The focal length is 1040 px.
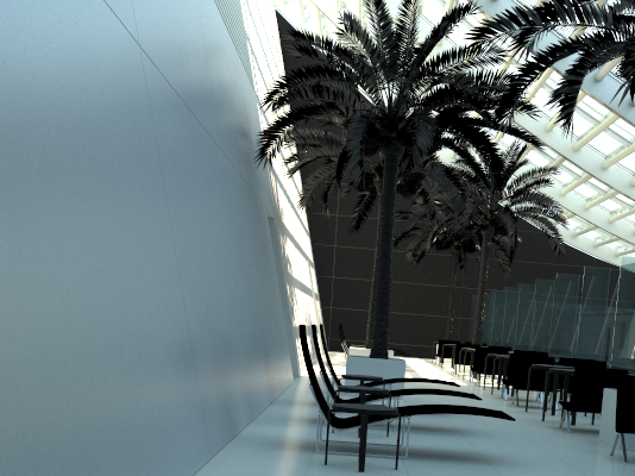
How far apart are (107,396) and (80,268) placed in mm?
672

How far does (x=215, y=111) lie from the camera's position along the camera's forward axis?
13.8m

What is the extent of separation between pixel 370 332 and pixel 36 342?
63.3ft

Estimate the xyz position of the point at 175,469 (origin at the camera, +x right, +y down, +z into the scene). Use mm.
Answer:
(-965, 1538, 6938)

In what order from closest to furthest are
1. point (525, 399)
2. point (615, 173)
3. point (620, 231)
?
point (525, 399), point (615, 173), point (620, 231)

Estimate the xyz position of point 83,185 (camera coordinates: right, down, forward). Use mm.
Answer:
(-1258, -262, 5977)

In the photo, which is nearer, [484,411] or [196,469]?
[196,469]

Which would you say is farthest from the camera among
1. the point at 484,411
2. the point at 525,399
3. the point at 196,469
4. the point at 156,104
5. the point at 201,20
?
the point at 525,399

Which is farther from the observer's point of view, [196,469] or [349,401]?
[349,401]

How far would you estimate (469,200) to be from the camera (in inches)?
1261

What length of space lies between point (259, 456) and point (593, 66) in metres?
7.65

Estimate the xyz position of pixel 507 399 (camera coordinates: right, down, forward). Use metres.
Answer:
(3.57, 2.98, 19.28)

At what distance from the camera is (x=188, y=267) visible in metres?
9.17

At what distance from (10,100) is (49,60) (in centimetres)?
91

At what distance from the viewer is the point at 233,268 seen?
12.7 meters

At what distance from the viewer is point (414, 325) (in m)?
42.3

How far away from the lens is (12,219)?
4.59m

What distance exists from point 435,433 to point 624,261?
6827mm

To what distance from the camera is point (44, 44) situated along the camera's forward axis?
18.9ft

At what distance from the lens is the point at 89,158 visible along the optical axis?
624 cm

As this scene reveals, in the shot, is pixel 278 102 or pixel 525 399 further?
pixel 525 399

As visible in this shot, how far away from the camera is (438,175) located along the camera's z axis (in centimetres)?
2212

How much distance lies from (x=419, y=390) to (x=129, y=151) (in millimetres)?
5986
